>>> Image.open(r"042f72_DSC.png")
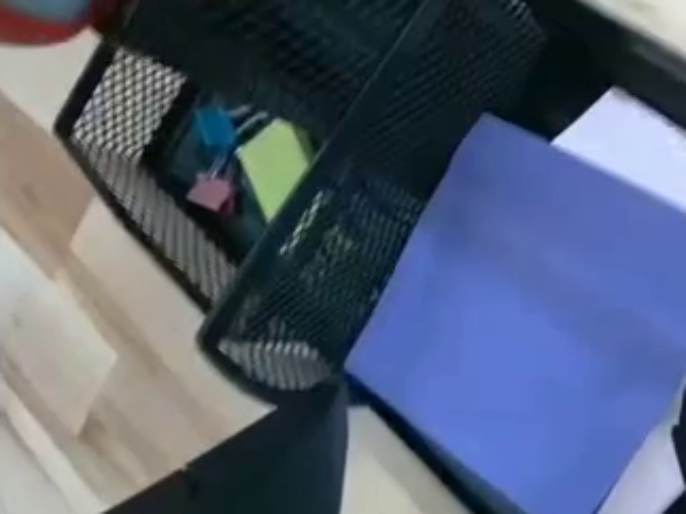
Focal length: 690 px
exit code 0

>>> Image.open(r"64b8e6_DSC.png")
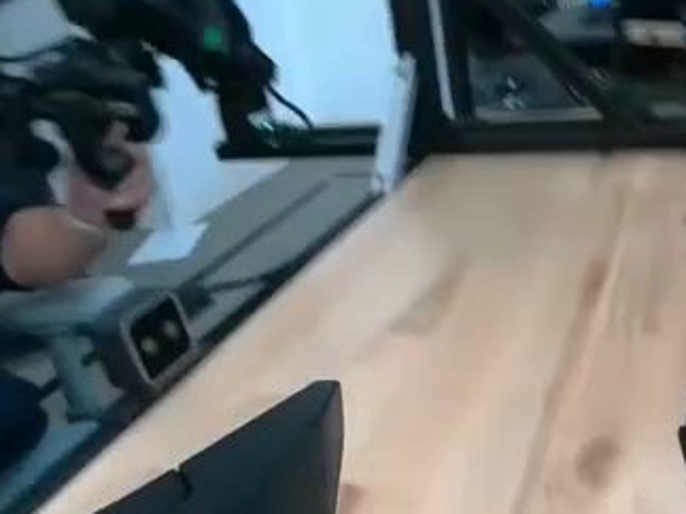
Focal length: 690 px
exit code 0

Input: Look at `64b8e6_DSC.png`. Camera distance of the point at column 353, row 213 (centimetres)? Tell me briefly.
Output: Approximately 63.5 cm.
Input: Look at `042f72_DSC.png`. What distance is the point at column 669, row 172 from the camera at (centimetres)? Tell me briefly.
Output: Around 15.0 cm.
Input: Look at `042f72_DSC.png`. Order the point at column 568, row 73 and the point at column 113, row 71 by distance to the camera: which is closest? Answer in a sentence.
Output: The point at column 568, row 73 is closer.
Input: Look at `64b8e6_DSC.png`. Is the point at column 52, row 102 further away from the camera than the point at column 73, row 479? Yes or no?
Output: Yes
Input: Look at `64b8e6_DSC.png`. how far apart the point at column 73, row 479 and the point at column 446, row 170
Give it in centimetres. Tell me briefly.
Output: Around 46.1 cm.
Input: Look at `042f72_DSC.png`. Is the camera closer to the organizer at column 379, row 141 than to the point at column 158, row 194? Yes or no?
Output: Yes
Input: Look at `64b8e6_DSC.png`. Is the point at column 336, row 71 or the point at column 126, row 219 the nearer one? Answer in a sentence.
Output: The point at column 126, row 219 is closest.
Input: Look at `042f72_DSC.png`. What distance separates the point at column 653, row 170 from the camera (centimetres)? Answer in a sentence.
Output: The point at column 653, row 170 sits about 15.2 cm away.
